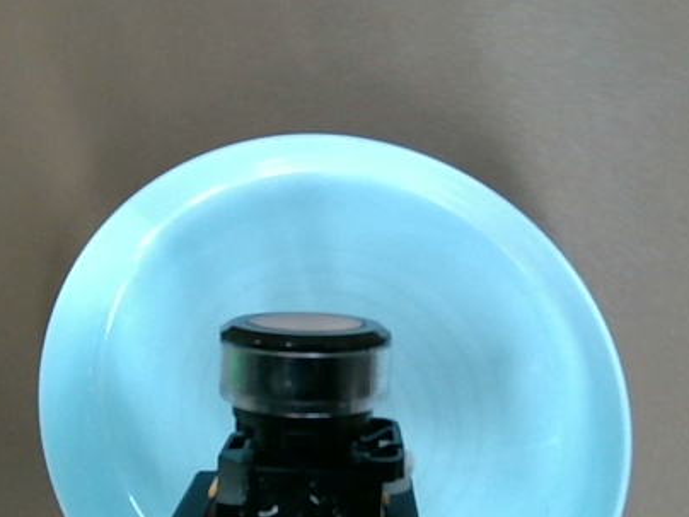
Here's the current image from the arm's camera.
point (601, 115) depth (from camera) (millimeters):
190
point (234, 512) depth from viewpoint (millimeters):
129
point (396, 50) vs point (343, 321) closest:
point (343, 321)
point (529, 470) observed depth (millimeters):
204
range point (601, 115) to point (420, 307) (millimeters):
77
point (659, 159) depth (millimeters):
189
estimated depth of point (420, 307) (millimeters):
203
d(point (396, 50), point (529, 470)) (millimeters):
135
